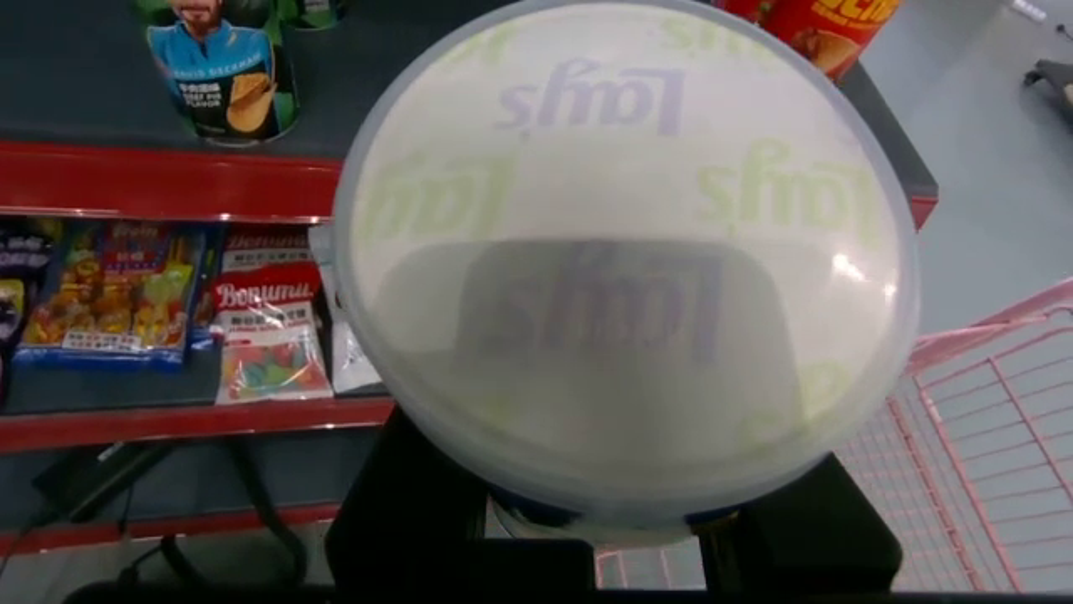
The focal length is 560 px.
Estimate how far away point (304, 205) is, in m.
0.333
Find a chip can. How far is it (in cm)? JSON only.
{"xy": [213, 39], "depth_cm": 25.7}
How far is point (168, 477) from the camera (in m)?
0.928
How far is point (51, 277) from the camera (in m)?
0.630
